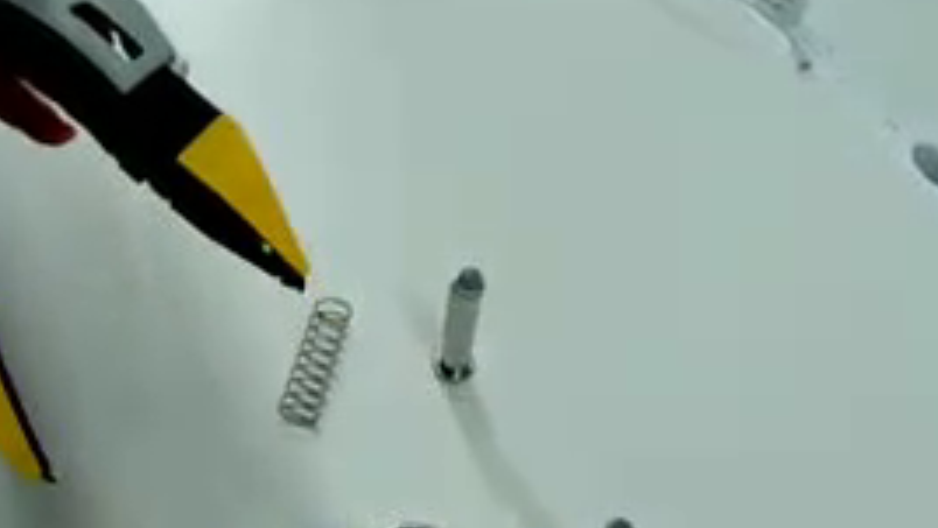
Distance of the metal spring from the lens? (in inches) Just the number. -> 10.7
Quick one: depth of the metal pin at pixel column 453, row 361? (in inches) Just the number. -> 10.8
